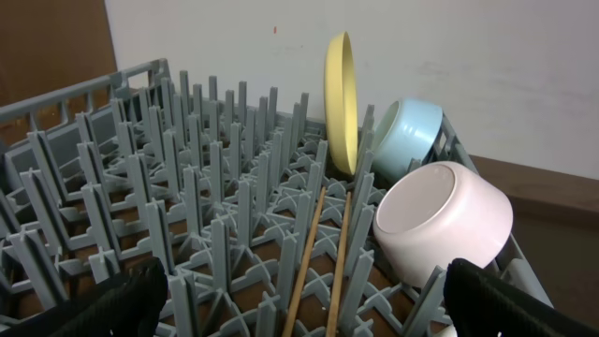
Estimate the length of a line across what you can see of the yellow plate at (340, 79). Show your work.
Real span ≈ 15.9 cm
Edge pixels: (338, 36), (343, 171)
Apparent span = √((343 - 338)² + (171 - 36)²) = 135 px
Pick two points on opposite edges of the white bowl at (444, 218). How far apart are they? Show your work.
Real span ≈ 10.6 cm
Edge pixels: (384, 253), (500, 191)
Apparent span = √((500 - 384)² + (253 - 191)²) = 132 px
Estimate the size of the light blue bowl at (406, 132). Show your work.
Real span ≈ 10.4 cm
Edge pixels: (381, 175), (425, 102)
Apparent span = √((425 - 381)² + (175 - 102)²) = 85 px
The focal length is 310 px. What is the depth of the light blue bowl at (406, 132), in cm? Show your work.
Distance from the camera = focal length × real span / apparent span = 310 × 10.4 / 85 = 37.9 cm
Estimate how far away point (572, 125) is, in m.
0.52
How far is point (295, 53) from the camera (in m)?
0.56
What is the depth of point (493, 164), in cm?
55.8
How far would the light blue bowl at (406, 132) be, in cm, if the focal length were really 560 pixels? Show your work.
Distance from the camera = focal length × real span / apparent span = 560 × 10.4 / 85 = 68.5 cm
